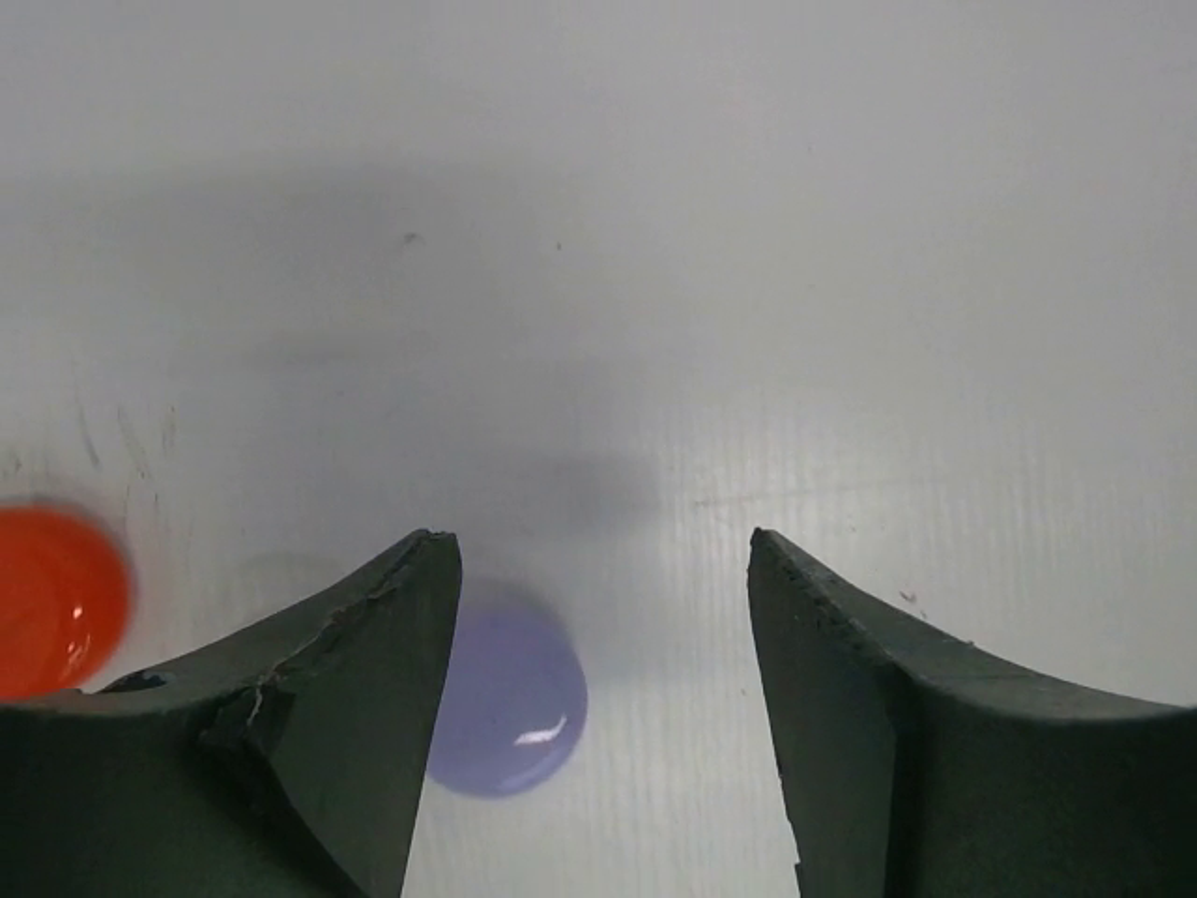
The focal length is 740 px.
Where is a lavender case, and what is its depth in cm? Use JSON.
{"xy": [505, 702], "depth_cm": 18.7}
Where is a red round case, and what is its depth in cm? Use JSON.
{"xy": [47, 599], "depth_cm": 17.2}
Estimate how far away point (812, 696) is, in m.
0.099
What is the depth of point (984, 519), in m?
0.218
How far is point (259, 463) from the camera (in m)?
0.193
